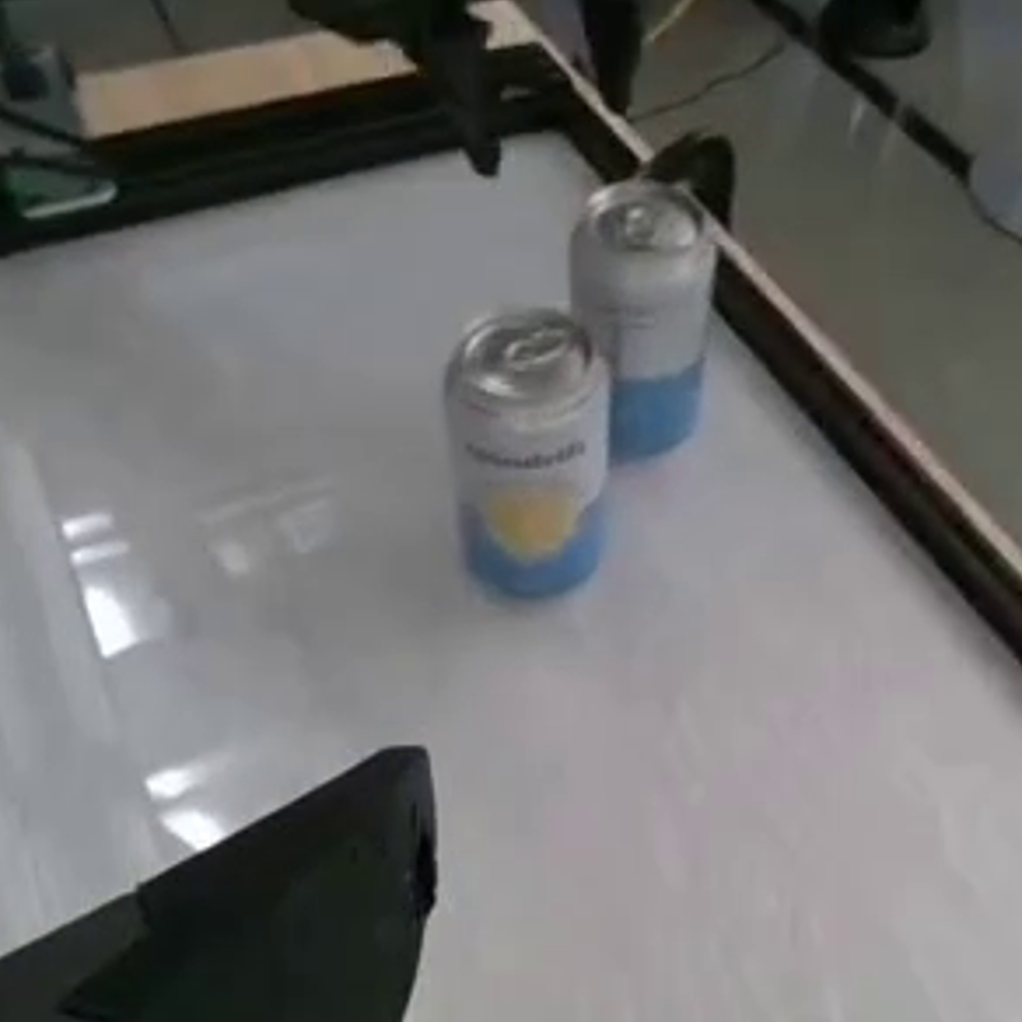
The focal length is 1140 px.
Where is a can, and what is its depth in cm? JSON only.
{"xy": [526, 372], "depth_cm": 44.4}
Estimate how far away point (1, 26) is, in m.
0.584
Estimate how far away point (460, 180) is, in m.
0.742
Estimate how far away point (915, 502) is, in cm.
57.2
